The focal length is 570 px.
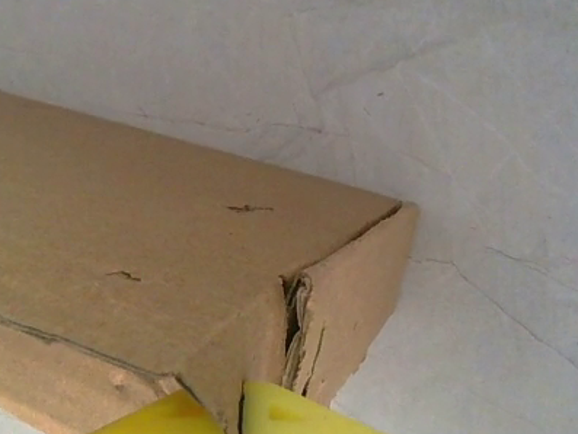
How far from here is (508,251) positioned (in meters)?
0.247

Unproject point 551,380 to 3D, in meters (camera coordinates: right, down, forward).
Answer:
(0.105, 0.066, 0.245)

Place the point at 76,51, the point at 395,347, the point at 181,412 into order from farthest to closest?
1. the point at 76,51
2. the point at 395,347
3. the point at 181,412

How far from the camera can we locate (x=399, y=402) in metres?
0.263

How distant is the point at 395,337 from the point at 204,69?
159 mm

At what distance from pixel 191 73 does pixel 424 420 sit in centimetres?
19.8

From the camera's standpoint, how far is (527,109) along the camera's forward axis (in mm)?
243

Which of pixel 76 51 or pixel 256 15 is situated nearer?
pixel 256 15

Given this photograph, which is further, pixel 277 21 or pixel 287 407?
pixel 277 21

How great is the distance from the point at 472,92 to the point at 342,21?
0.218 ft

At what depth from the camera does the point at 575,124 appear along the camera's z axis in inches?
9.39

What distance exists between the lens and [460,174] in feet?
0.827

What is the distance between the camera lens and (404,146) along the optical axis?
25.9 cm

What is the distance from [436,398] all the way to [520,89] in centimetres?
13.6

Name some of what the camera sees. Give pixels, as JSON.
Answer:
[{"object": "paper box", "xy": [58, 227]}]

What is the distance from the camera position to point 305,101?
27.1 centimetres

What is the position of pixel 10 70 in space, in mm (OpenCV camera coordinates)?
(-167, -88, 325)

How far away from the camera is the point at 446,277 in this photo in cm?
25.5
